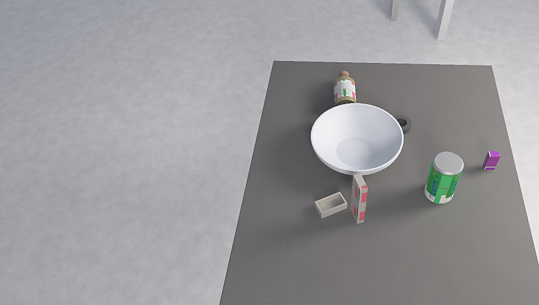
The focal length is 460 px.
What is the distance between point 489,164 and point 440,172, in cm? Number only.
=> 20.4
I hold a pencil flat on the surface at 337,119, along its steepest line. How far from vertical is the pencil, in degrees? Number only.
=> 43
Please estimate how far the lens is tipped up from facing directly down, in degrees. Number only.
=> 40
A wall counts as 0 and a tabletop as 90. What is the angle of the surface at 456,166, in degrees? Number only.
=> 89
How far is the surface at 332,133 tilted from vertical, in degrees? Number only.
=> 58
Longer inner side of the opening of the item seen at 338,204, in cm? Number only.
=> 6.0
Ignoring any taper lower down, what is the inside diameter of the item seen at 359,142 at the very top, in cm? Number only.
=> 22.3
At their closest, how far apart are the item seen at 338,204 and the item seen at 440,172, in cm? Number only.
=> 19.0
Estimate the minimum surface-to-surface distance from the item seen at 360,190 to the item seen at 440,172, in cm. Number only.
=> 16.5
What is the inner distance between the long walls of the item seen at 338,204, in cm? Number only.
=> 3.0
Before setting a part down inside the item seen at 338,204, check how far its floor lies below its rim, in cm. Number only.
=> 1.7
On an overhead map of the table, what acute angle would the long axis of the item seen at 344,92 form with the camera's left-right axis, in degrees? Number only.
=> 86
